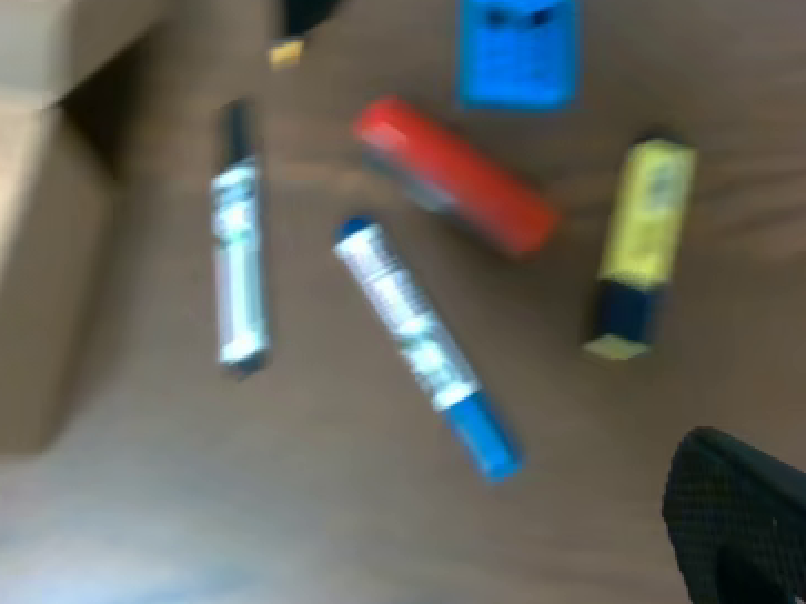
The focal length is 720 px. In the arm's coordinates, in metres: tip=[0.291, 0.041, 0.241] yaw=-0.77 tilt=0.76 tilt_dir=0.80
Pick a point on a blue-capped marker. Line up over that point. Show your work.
Blue-capped marker: at (420, 340)
Where the gripper would land: (323, 477)
Error right in the image ≈ 0.045 m
Error up in the image ≈ 0.061 m
Image right, in the arm's axes = (cos(yaw), sin(yaw)) = (cos(-0.77), sin(-0.77)) = (0.718, -0.696)
Image up, in the arm's axes = (-sin(yaw), cos(yaw)) = (0.696, 0.718)
Move = error right * image right + error up * image up = 0.045 * (0.718, -0.696) + 0.061 * (0.696, 0.718) = (0.075, 0.012) m
Target = tip + move = (0.291, 0.041) + (0.075, 0.012) = (0.366, 0.053) m
Distance to move = sqrt(0.075^2 + 0.012^2) = 0.076 m
Lined up before moving (within 0.02 m)? 0.076 >= 0.02, so no
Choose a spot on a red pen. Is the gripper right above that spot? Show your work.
Red pen: at (454, 176)
Where the gripper would land: (323, 477)
Error right in the image ≈ 0.061 m
Error up in the image ≈ 0.134 m
Image right, in the arm's axes = (cos(yaw), sin(yaw)) = (cos(-0.77), sin(-0.77)) = (0.718, -0.696)
Image up, in the arm's axes = (-sin(yaw), cos(yaw)) = (0.696, 0.718)
Move = error right * image right + error up * image up = 0.061 * (0.718, -0.696) + 0.134 * (0.696, 0.718) = (0.137, 0.054) m
Target = tip + move = (0.291, 0.041) + (0.137, 0.054) = (0.428, 0.095) m
Distance to move = sqrt(0.137^2 + 0.054^2) = 0.147 m
Lined up (within 0.02 m)? 0.147 >= 0.02, so no
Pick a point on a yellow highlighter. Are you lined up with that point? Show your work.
Yellow highlighter: at (636, 247)
Where the gripper would land: (323, 477)
Error right in the image ≈ 0.151 m
Error up in the image ≈ 0.106 m
Image right, in the arm's axes = (cos(yaw), sin(yaw)) = (cos(-0.77), sin(-0.77)) = (0.718, -0.696)
Image up, in the arm's axes = (-sin(yaw), cos(yaw)) = (0.696, 0.718)
Move = error right * image right + error up * image up = 0.151 * (0.718, -0.696) + 0.106 * (0.696, 0.718) = (0.182, -0.029) m
Target = tip + move = (0.291, 0.041) + (0.182, -0.029) = (0.473, 0.012) m
Distance to move = sqrt(0.182^2 + (-0.029)^2) = 0.184 m
Lined up (within 0.02 m)? 0.184 >= 0.02, so no
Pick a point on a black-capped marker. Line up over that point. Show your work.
Black-capped marker: at (240, 258)
Where the gripper would land: (323, 477)
Error right in the image ≈ -0.040 m
Error up in the image ≈ 0.100 m
Image right, in the arm's axes = (cos(yaw), sin(yaw)) = (cos(-0.77), sin(-0.77)) = (0.718, -0.696)
Image up, in the arm's axes = (-sin(yaw), cos(yaw)) = (0.696, 0.718)
Move = error right * image right + error up * image up = -0.040 * (0.718, -0.696) + 0.100 * (0.696, 0.718) = (0.041, 0.100) m
Target = tip + move = (0.291, 0.041) + (0.041, 0.100) = (0.332, 0.141) m
Distance to move = sqrt(0.041^2 + 0.100^2) = 0.108 m
Lined up before moving (within 0.02 m)? 0.108 >= 0.02, so no
